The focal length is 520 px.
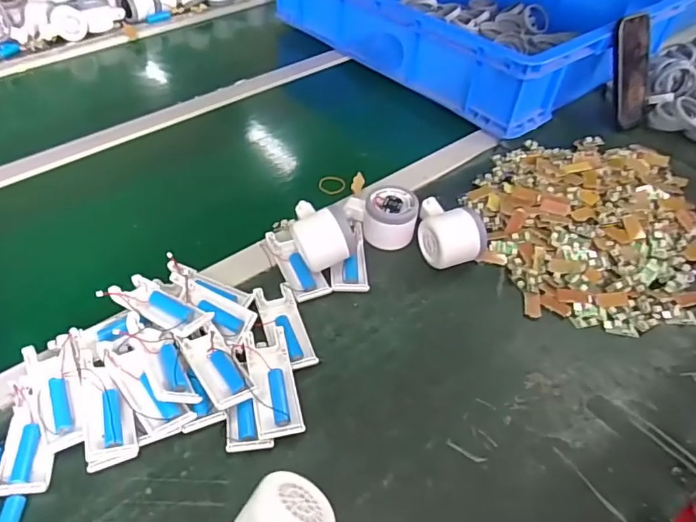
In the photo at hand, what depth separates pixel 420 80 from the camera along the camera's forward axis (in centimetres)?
82.9

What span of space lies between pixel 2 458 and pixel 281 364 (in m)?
0.239

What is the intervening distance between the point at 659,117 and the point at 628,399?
503mm

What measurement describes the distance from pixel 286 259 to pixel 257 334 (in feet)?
0.340

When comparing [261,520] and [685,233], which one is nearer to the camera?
[261,520]

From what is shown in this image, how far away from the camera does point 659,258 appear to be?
598mm

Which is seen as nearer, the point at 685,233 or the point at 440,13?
the point at 685,233

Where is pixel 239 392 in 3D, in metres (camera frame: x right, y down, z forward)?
(-0.093, 0.112, 0.428)

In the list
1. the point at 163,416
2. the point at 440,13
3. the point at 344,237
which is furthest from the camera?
the point at 440,13

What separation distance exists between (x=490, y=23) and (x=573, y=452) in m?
0.775

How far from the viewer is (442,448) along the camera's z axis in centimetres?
44.0

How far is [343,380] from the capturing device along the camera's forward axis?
1.577ft

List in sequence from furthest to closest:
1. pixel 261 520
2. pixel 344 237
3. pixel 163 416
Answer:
pixel 344 237
pixel 163 416
pixel 261 520

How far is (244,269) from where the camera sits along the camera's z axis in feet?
1.866

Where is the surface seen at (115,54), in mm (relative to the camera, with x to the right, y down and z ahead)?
(-473, -418, 1015)

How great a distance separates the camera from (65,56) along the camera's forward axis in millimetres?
927

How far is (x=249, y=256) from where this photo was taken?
58.1 cm

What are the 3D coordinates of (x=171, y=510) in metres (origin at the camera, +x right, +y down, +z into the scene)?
(-0.137, 0.194, 0.386)

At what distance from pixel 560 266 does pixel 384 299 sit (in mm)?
194

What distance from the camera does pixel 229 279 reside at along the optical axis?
55.6 centimetres

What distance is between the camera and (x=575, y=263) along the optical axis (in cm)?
58.0

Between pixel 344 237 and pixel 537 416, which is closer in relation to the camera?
pixel 537 416

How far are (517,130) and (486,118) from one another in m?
0.051
